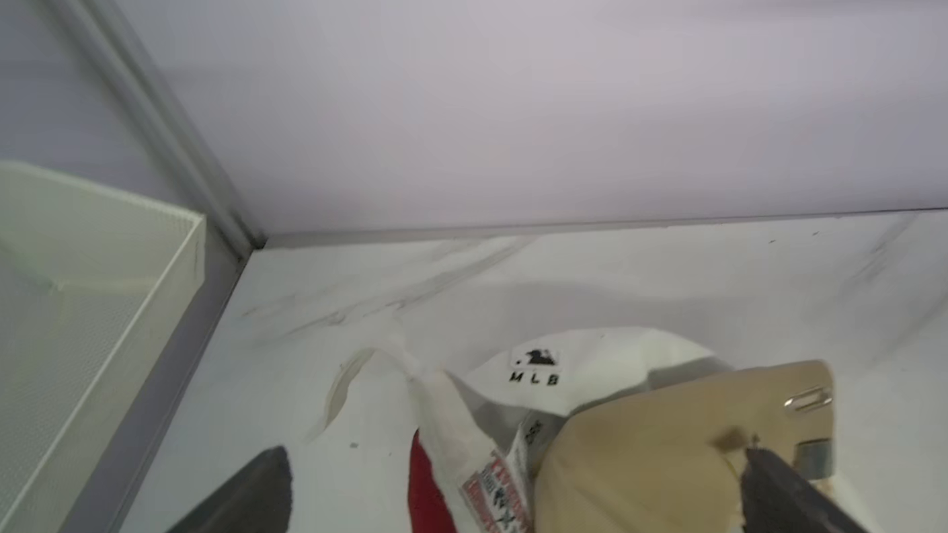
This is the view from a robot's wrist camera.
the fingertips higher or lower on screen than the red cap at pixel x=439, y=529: higher
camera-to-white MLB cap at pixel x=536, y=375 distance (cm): 24.7
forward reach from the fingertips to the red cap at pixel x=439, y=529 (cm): 5.8
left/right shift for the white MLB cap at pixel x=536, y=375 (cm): right: 0.8
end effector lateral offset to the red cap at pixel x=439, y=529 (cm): left: 3.6
